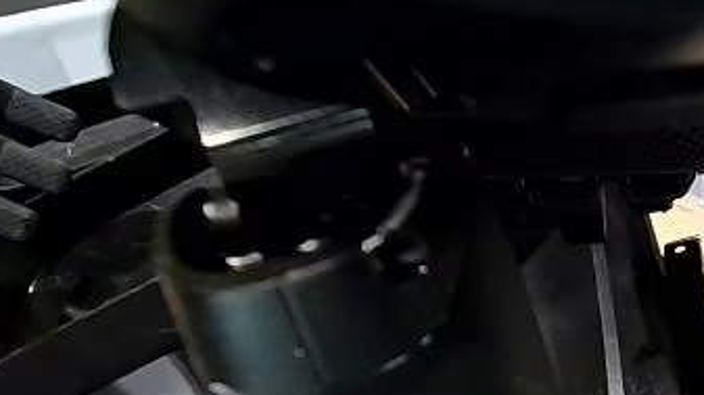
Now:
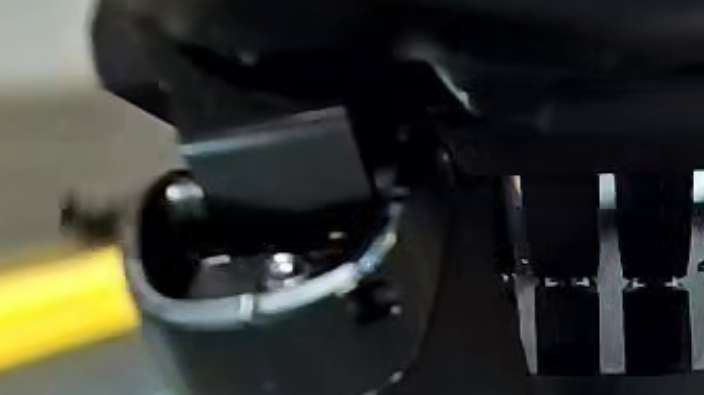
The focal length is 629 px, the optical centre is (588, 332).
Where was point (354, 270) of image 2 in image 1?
moved
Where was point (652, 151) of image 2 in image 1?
on the gripper
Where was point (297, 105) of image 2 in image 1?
on the gripper
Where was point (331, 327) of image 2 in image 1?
on the gripper
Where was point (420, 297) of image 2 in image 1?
on the gripper
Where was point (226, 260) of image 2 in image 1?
on the gripper
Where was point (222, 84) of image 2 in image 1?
on the gripper
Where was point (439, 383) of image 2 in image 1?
on the gripper
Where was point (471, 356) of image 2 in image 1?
on the gripper
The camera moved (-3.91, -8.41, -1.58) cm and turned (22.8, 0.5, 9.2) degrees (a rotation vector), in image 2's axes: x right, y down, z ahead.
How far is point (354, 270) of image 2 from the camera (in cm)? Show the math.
Same point in image 1: it moved, so can't triangulate
Depth ~ 6.0 cm
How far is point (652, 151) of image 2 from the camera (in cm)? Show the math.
Same point in image 1: it moves with the camera, so can't triangulate
Depth ~ 8.0 cm
